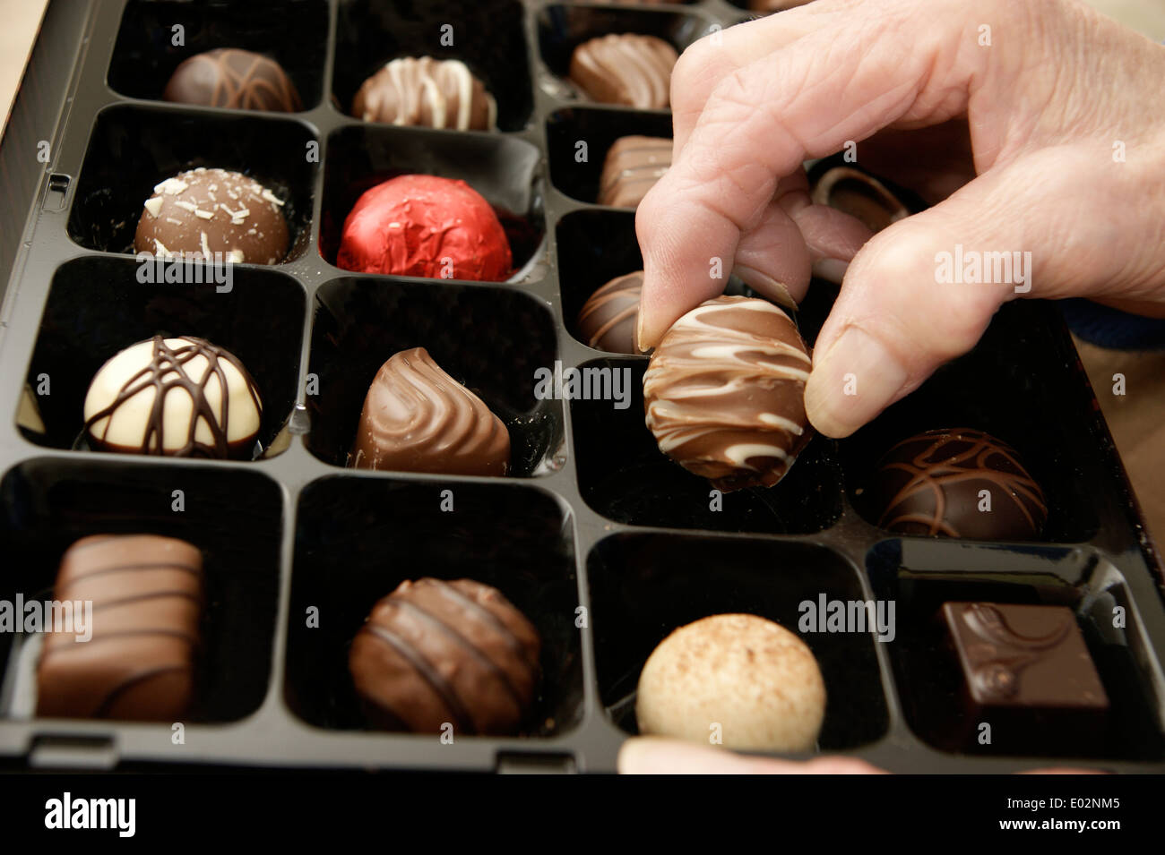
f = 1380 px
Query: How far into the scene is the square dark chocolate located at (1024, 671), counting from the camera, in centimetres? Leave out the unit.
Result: 20.2
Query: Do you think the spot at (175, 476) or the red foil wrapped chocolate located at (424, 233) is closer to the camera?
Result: spot at (175, 476)
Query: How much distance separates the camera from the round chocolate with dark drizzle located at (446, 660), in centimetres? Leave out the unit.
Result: 19.7
